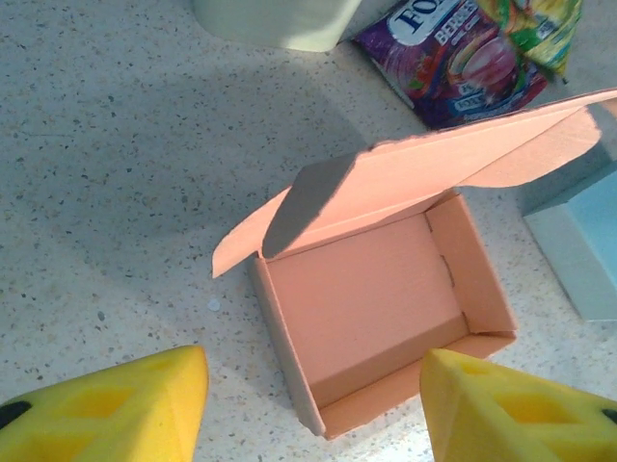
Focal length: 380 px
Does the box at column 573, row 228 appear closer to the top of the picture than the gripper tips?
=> Yes.
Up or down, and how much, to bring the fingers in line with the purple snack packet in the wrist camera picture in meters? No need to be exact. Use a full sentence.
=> Relative to where the jaws point in the wrist view, the purple snack packet is 0.06 metres up.
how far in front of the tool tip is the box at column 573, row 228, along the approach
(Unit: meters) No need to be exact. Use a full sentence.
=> The approach-axis offset between the TCP and the box at column 573, row 228 is 0.20 metres.
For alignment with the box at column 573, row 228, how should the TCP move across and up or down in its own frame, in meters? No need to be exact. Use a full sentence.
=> The sideways and vertical offset from the gripper's axis to the box at column 573, row 228 is 0.20 metres right and 0.06 metres down.
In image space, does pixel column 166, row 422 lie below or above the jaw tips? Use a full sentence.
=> In the image, pixel column 166, row 422 is below the jaw tips.
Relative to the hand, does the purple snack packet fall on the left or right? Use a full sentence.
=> To reach the purple snack packet, the hand has to go right.
